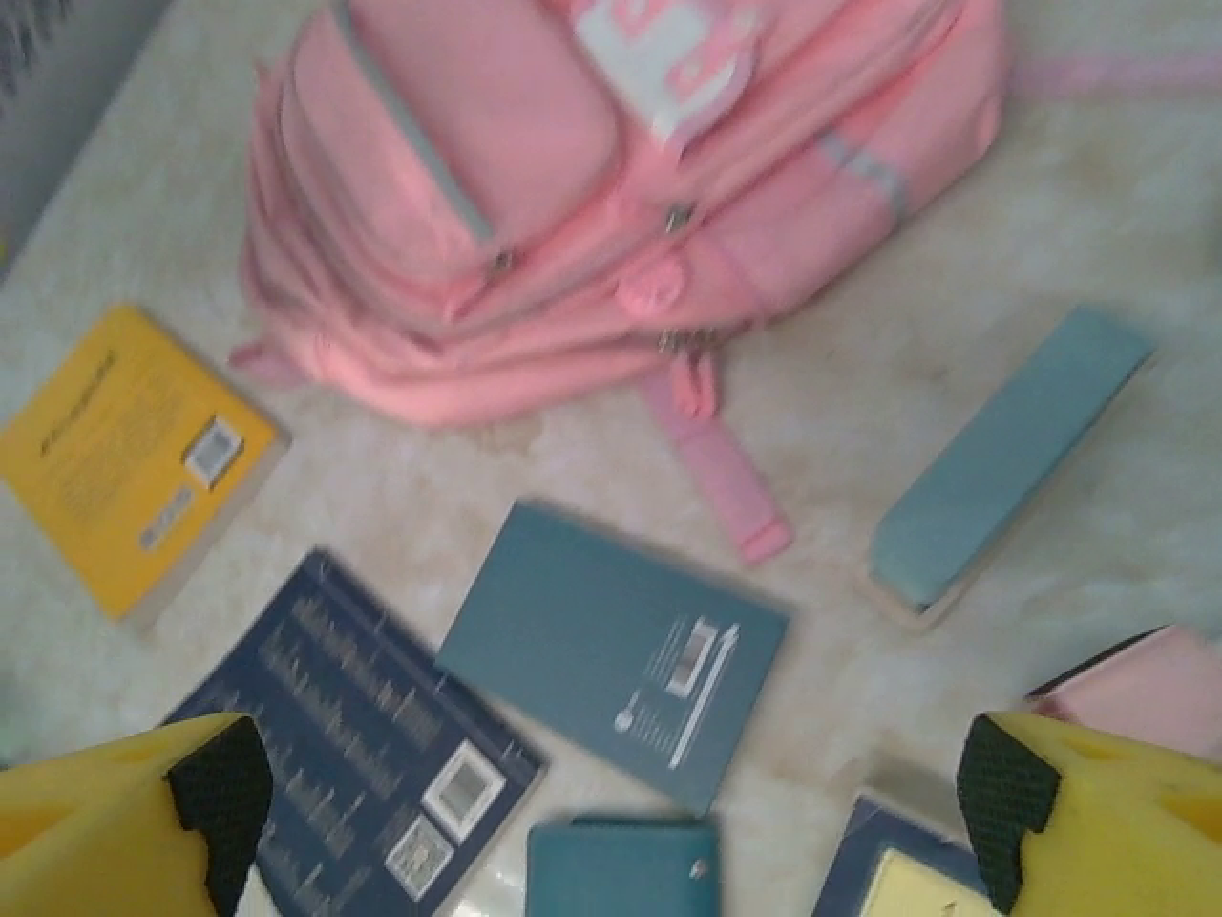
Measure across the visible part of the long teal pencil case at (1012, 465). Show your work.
Physical span ≈ 3.4 cm
Edges: (963, 426), (1039, 487)
Span in pixels = √((1039 - 963)² + (487 - 426)²) = 97 px
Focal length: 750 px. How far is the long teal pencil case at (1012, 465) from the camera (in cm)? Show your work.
Depth = focal length · physical span / span in pixels = 750 · 3.4 / 97 = 26.3 cm
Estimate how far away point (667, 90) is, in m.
0.378
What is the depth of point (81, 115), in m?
0.689
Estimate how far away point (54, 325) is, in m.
0.580
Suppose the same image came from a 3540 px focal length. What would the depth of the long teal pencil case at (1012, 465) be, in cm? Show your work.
Depth = focal length · physical span / span in pixels = 3540 · 3.4 / 97 = 124.1 cm
